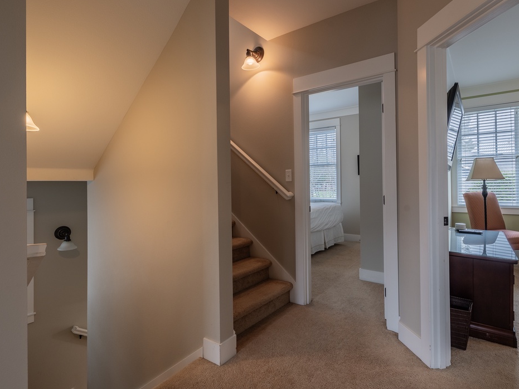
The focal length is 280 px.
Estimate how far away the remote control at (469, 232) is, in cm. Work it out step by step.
Edge pixels: (455, 230), (483, 232)
True size parallel to the image plane: about 29.2 cm
Size in the image = sqrt((483 - 455)^2 + (232 - 230)^2) = 28 px
Distance from the camera = focal length * true size / size in the image = 280 * 29.2 / 28 = 292.0 cm
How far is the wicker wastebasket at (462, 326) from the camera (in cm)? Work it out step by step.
Edge pixels: (461, 297), (461, 349)
True size parallel to the image plane: about 35.4 cm
Size in the image = 349 - 297 = 52 px
Distance from the camera = focal length * true size / size in the image = 280 * 35.4 / 52 = 190.6 cm
